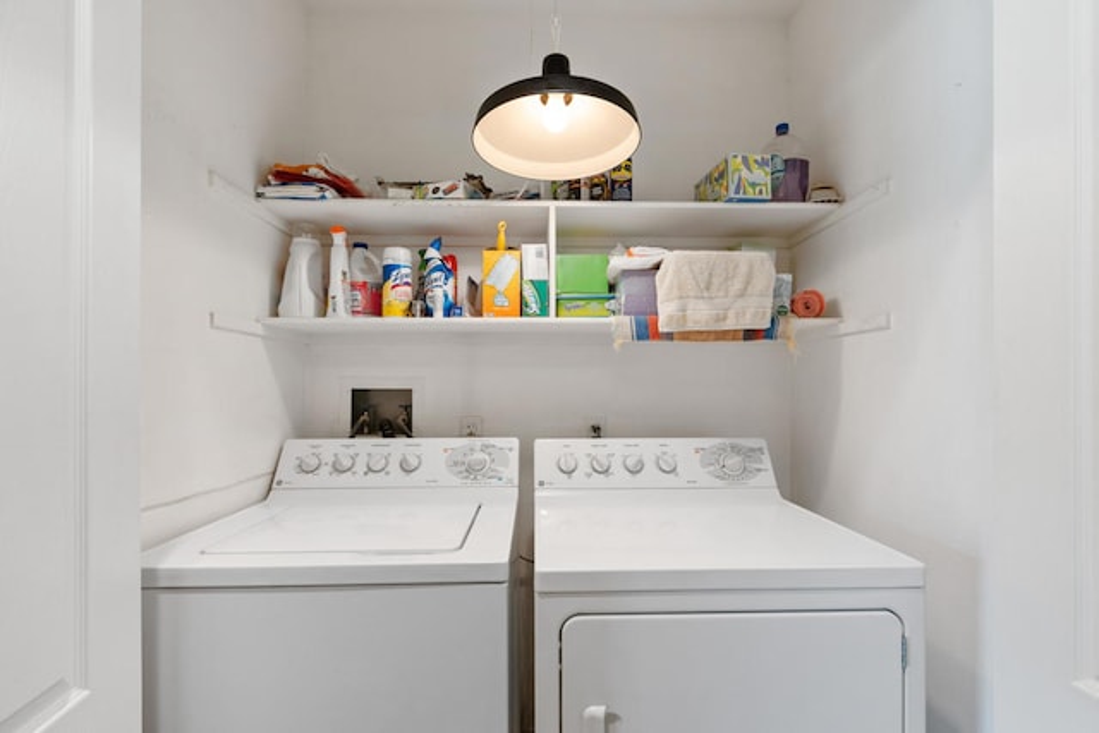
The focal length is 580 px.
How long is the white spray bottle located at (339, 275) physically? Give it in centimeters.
roughly 24.7 centimeters

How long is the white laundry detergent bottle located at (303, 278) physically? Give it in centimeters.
roughly 24.2 centimeters

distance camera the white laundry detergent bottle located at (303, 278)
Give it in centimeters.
roughly 160.6 centimeters

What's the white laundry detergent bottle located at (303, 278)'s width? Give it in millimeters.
roughly 109 millimeters

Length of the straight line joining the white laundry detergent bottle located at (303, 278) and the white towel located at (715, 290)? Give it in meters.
roughly 1.108 meters

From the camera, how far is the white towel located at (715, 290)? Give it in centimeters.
roughly 149.9 centimeters

